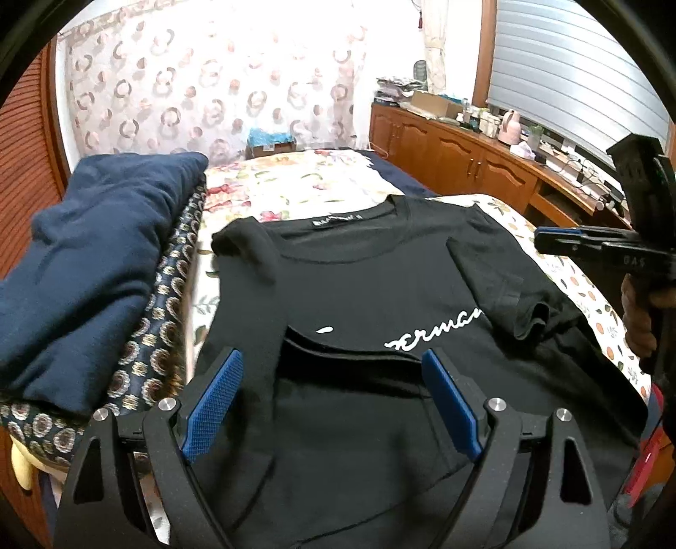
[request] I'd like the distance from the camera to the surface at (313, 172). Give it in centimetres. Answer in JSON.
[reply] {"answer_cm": 104}
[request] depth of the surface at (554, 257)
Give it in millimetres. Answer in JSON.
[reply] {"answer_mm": 272}
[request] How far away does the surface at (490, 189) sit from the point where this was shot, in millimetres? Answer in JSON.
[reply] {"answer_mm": 1109}
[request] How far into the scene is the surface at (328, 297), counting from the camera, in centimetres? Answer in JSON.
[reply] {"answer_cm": 20}
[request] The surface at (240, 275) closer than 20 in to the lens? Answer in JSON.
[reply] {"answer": true}
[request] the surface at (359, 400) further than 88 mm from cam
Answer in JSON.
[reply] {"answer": true}
